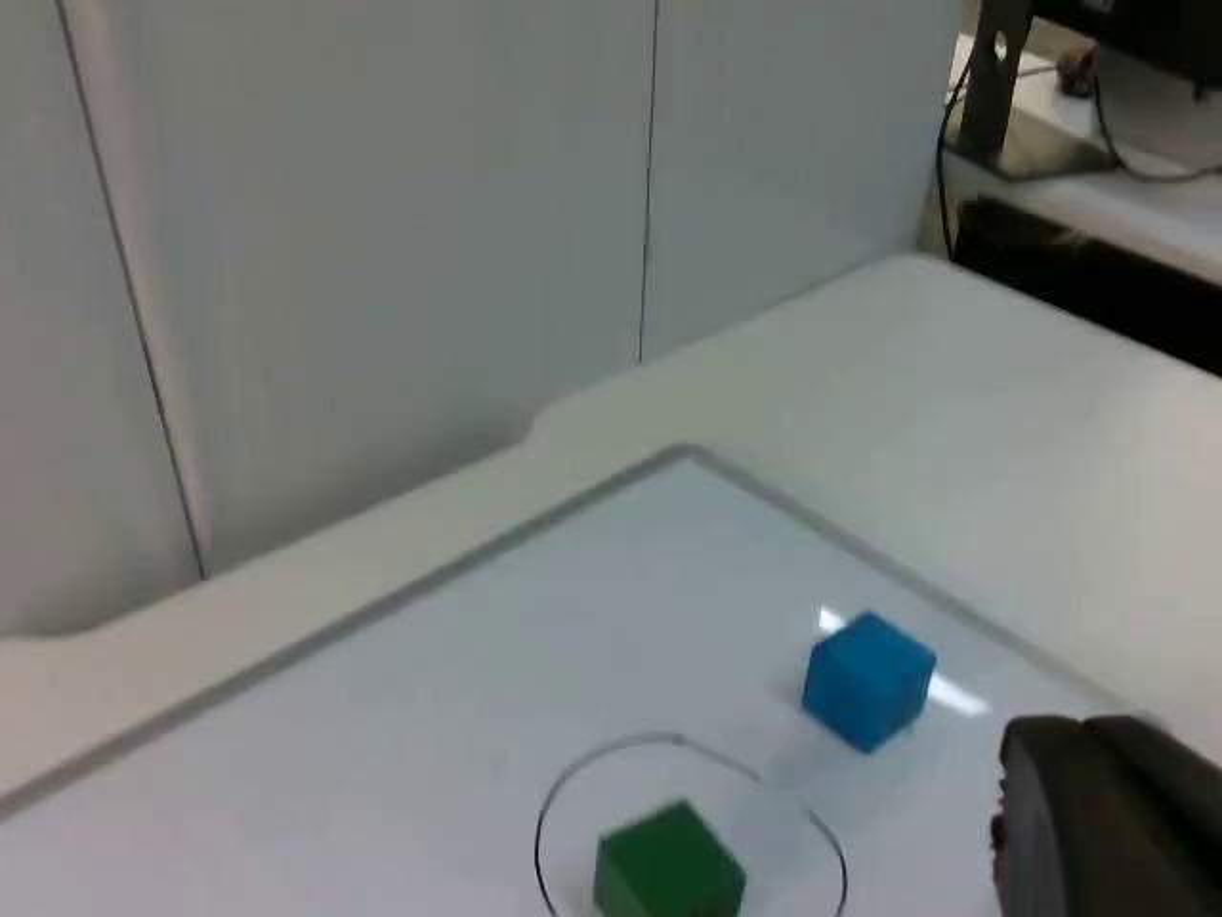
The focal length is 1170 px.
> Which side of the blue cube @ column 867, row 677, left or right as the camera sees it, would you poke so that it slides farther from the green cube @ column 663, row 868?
left
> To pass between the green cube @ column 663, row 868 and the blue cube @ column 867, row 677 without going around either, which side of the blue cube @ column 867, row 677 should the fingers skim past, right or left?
left
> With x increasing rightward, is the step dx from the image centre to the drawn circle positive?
yes
